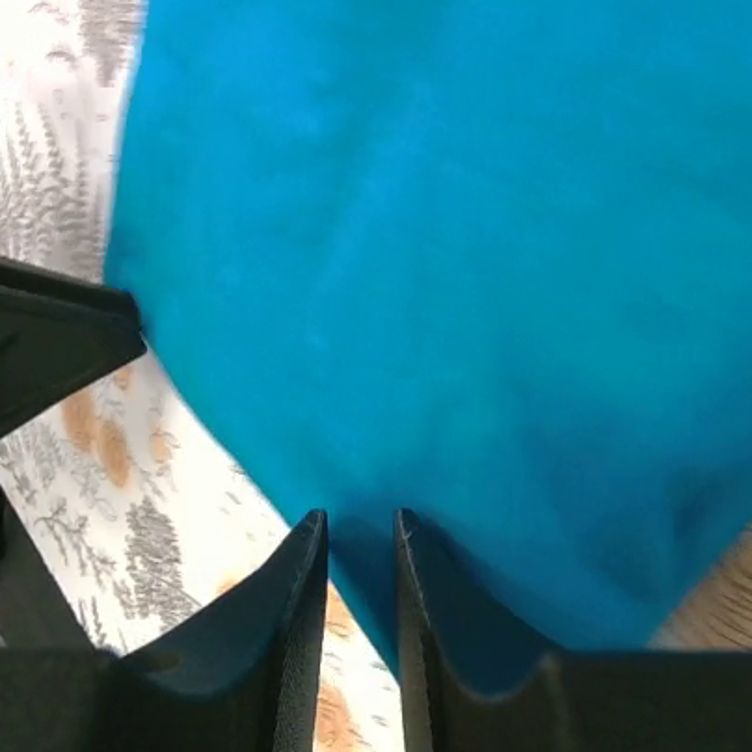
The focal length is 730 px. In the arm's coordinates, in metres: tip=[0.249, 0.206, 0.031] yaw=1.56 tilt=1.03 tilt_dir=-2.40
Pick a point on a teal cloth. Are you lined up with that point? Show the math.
Teal cloth: at (523, 259)
Spot straight below the gripper: (425, 506)
Gap right in the image: about 0.023 m
Gap up in the image: about 0.052 m
Image right, in the arm's axes = (cos(yaw), sin(yaw)) = (cos(1.56), sin(1.56)) = (0.011, 1.000)
Image up, in the arm's axes = (-sin(yaw), cos(yaw)) = (-1.000, 0.011)
Move = gap right * image right + gap up * image up = 0.023 * (0.011, 1.000) + 0.052 * (-1.000, 0.011) = (-0.052, 0.024) m
New position = tip + move = (0.249, 0.206) + (-0.052, 0.024) = (0.197, 0.230) m
Distance to move = sqrt((-0.052)^2 + 0.024^2) = 0.057 m
Lined up (within 0.02 m)? 0.057 >= 0.02, so no
